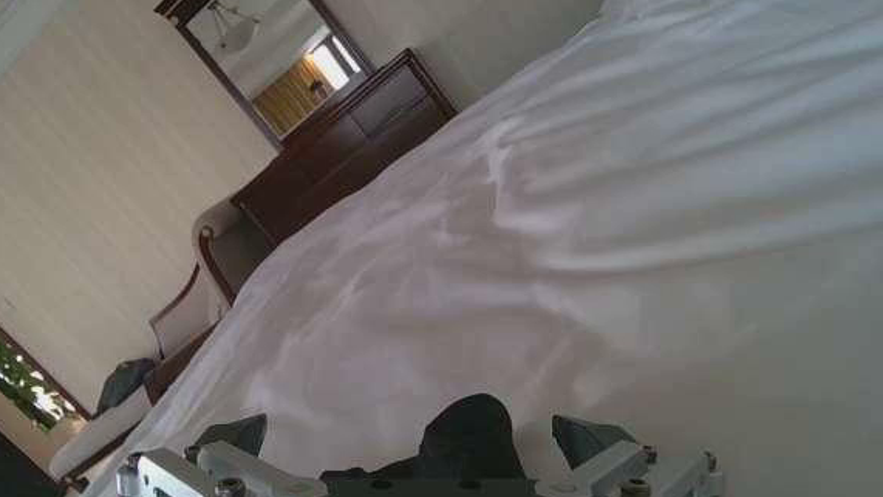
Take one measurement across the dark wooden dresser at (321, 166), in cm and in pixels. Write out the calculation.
Real size ≈ 138.2 cm
Edge pixels: (206, 262), (430, 77)
Size in the image = √((430 - 206)² + (262 - 77)²) = 291 px
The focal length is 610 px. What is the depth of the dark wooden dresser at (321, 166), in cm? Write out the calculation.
Depth = focal length × real size / size in the image = 610 × 138.2 / 291 = 289.7 cm
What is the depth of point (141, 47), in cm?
334.2
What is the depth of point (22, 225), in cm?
380.6
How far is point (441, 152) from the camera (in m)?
1.008
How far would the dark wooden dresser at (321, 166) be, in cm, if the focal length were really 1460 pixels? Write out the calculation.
Depth = focal length × real size / size in the image = 1460 × 138.2 / 291 = 693.4 cm
